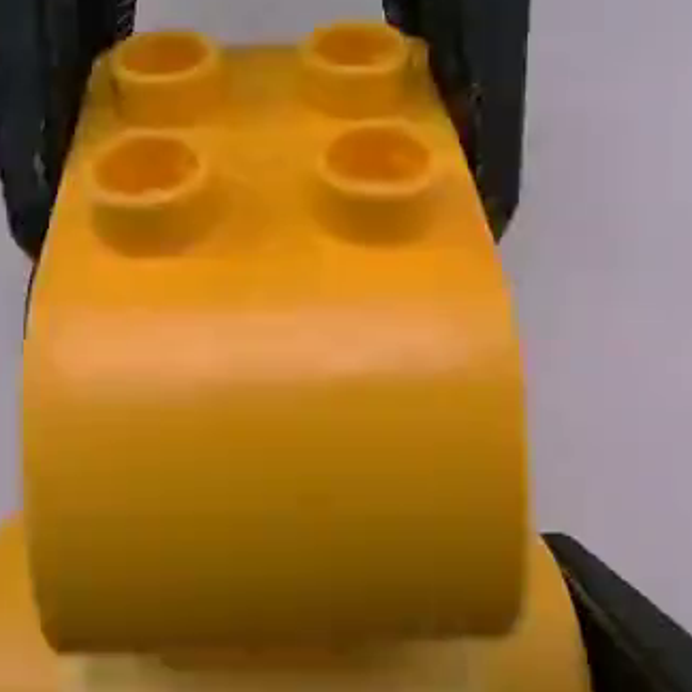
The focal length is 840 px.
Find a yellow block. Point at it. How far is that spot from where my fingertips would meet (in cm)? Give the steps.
Where the fingertips would meet: pixel (271, 588), depth ≈ 9.5 cm
Yellow block: pixel (274, 389), depth ≈ 5.4 cm
Ahead = object depth − fingertip depth = 5.4 − 9.5 = -4.1 cm
Right of the fingertips ≈ 0.0 cm
Down from the fingertips ≈ -2.8 cm
Distance = √(ahead² + right² + down²) = √((-4.1)² + 0.0² + (-2.8)²) = 5.0 cm
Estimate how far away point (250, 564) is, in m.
0.06
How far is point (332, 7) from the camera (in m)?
0.21
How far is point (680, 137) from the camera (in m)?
0.18
